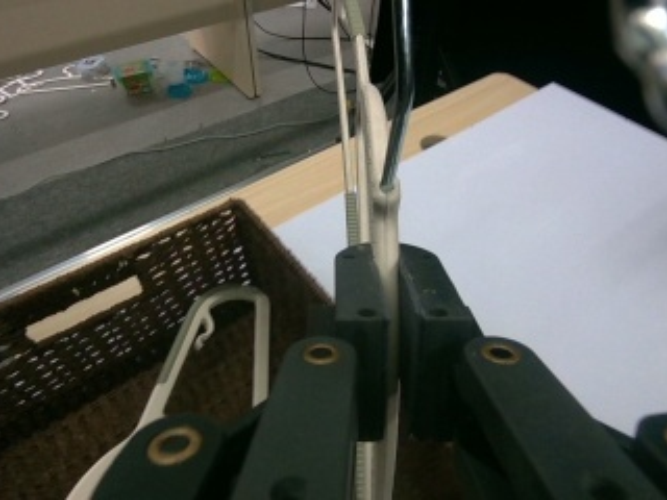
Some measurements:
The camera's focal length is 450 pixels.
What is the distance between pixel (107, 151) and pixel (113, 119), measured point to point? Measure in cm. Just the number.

20.6

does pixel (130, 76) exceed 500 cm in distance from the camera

no

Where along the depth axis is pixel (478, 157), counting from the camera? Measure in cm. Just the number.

58.3

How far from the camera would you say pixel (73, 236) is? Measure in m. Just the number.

1.424

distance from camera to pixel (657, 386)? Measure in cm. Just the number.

38.3

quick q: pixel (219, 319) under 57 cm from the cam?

yes

